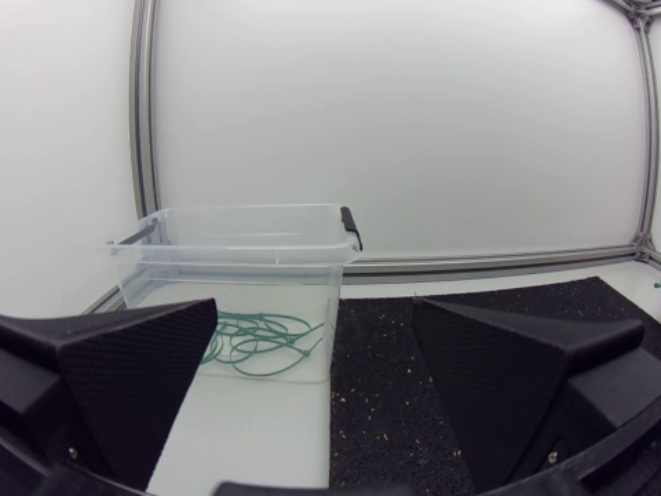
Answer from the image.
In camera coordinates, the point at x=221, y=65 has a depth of 50.2 cm.
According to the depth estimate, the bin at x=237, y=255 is 26.2 cm from the camera.
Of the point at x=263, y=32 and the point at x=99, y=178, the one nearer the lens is the point at x=99, y=178.
